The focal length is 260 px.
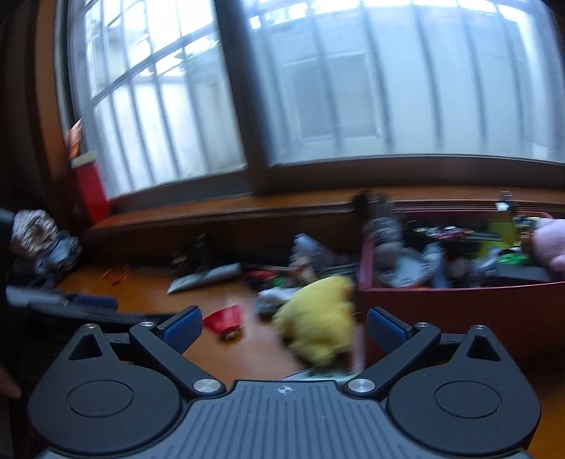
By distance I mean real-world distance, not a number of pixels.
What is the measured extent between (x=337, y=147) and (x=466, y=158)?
0.292m

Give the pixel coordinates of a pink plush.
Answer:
(551, 244)

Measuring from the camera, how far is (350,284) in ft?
0.917

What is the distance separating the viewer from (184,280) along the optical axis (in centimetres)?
42.8

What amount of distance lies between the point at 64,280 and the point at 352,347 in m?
0.795

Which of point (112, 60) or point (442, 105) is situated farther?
point (112, 60)

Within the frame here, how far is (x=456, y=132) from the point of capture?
0.454m

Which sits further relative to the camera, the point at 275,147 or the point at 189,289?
the point at 275,147

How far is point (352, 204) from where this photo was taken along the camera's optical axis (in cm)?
27.3

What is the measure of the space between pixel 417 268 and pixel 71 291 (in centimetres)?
73.6

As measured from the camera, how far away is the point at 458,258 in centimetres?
21.4

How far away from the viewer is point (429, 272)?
204mm

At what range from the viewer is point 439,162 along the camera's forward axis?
0.378 metres

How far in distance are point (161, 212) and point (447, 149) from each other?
67.3 cm

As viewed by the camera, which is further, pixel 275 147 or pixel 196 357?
pixel 275 147

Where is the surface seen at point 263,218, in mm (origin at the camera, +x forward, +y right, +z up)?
(409, -35, 44)

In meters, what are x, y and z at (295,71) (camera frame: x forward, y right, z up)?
(0.501, 0.019, 0.395)

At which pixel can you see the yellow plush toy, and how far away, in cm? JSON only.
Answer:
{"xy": [320, 318], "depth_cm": 24.5}

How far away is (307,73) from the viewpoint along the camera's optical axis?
496 millimetres
